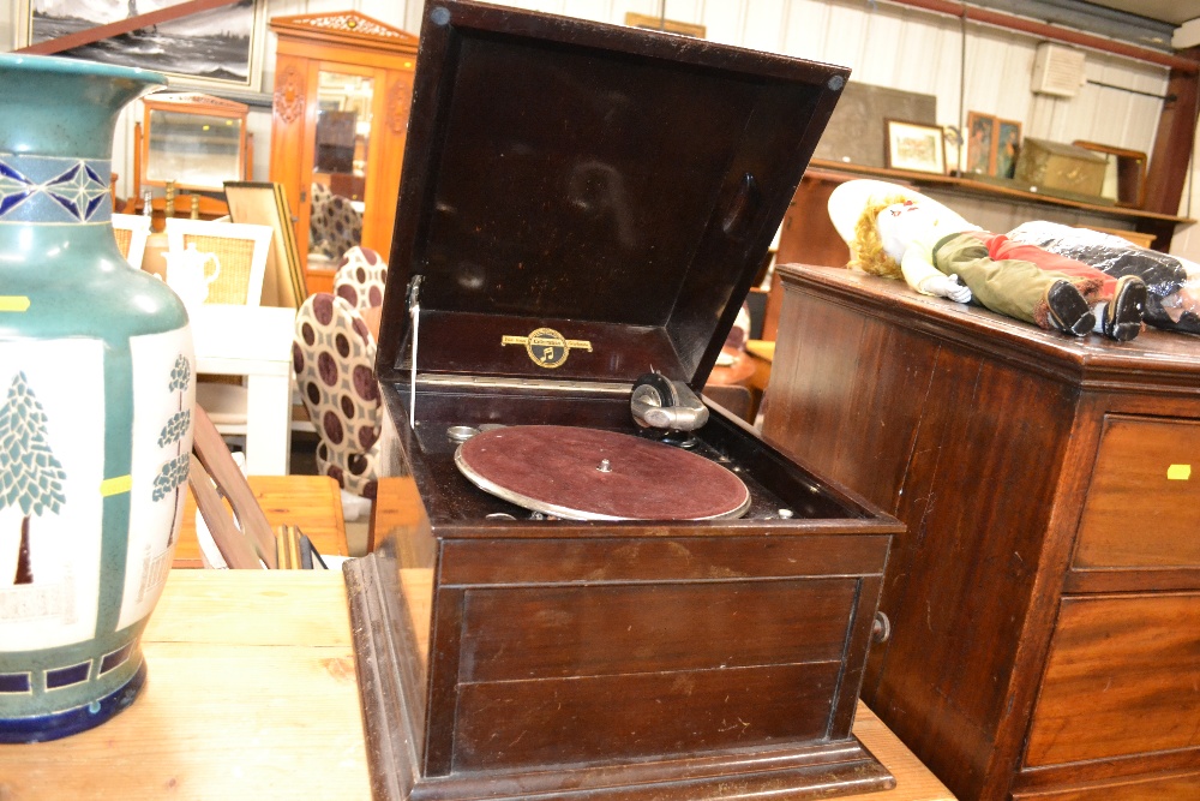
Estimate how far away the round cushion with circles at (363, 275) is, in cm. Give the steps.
Edge pixels: (362, 247), (363, 312)
Actual size ≈ 27.3 cm
Size in the image = √((363 − 362)² + (312 − 247)²) = 65 px
Focal length ≈ 900 px
Distance from the camera = focal length × actual size / size in the image = 900 × 27.3 / 65 = 378.0 cm
